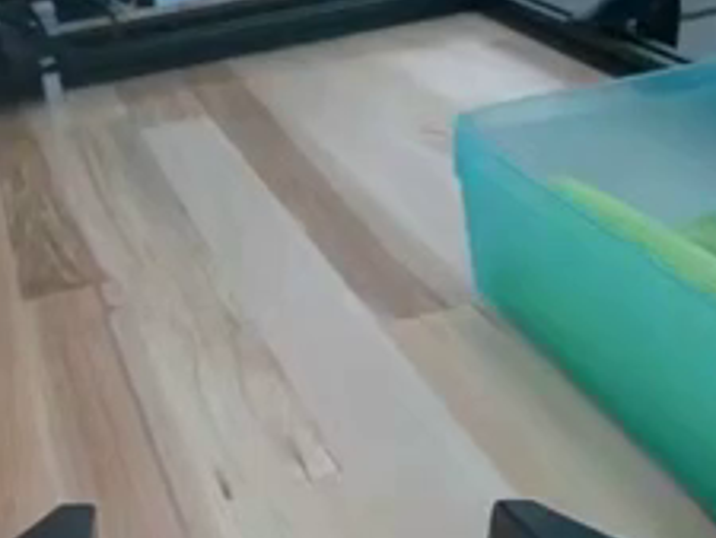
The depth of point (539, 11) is 0.726 metres.
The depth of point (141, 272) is 0.454 metres.
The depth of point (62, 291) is 0.442 metres.
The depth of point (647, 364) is 0.330 metres.
